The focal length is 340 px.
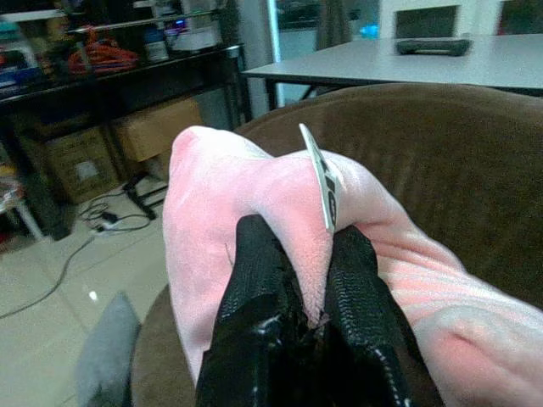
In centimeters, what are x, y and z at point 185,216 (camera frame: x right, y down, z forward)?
(-3.7, 0.7, 14.5)

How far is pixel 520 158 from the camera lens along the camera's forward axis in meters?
0.49

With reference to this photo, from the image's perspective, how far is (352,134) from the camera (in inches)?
27.23

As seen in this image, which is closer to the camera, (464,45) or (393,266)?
(393,266)

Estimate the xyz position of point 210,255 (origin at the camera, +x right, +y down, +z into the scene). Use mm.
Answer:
(-22, 20, 124)

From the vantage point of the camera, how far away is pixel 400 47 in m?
1.01

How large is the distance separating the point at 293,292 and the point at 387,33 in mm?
1536

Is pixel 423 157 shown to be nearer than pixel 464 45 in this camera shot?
Yes

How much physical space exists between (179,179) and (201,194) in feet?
0.10

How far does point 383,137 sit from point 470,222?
0.709 feet

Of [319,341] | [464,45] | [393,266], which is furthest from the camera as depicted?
[464,45]

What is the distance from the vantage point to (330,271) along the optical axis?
0.07 meters

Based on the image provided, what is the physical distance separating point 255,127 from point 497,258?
51.8cm

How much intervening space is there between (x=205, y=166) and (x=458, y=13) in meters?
1.37

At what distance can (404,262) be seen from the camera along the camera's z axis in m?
0.12

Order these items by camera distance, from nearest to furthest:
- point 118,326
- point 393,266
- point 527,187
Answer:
point 393,266 < point 527,187 < point 118,326

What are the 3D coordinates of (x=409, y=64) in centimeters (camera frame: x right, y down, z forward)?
(36.5, -36.0, 91.0)

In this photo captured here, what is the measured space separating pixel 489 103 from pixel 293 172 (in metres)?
0.61

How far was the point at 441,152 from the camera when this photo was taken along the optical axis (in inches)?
22.70

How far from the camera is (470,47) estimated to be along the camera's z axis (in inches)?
39.58

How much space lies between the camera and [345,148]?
0.70 meters

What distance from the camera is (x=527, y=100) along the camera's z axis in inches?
21.30

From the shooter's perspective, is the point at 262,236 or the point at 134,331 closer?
the point at 262,236
